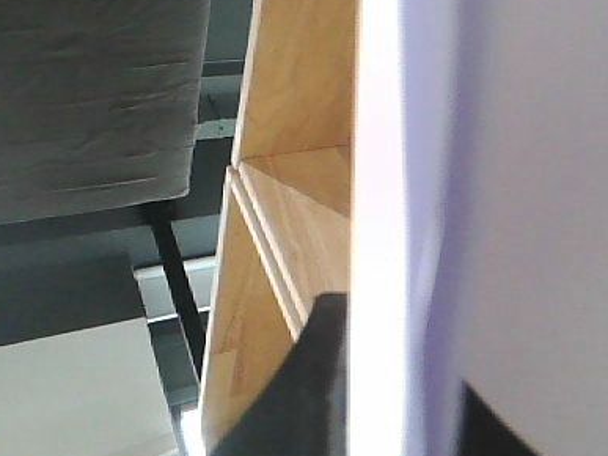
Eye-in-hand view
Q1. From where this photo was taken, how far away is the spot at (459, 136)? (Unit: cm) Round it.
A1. Depth: 19 cm.

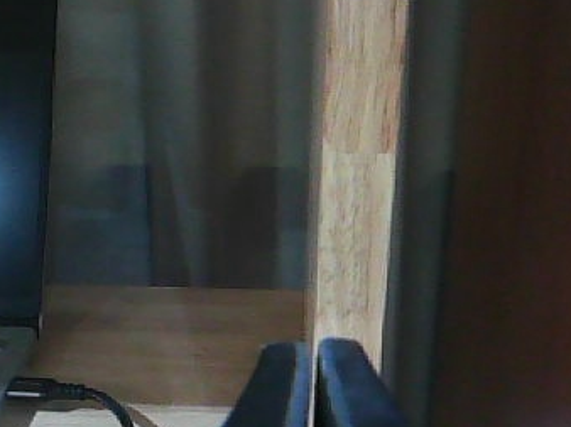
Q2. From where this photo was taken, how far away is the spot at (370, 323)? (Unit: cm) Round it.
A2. Depth: 23 cm.

